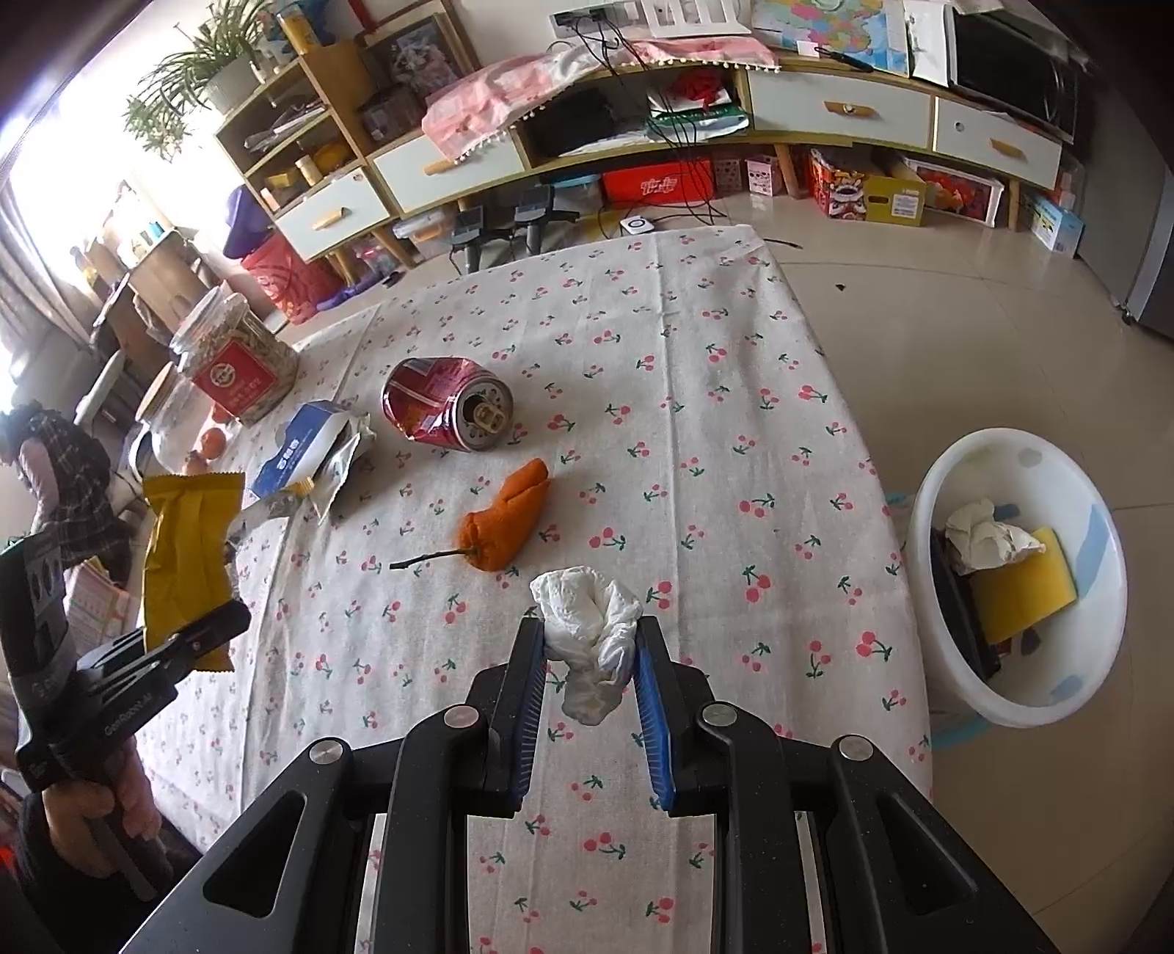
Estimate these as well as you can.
To carry something from the white wrapper over to the crumpled white tissue, which direction in the camera image does the arm travel, left or right? Format: JSON
Answer:
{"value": "right"}
Should a centred tool travel away from or towards the left side of the frame to grab the white wrapper? Format: JSON
Answer:
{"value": "towards"}
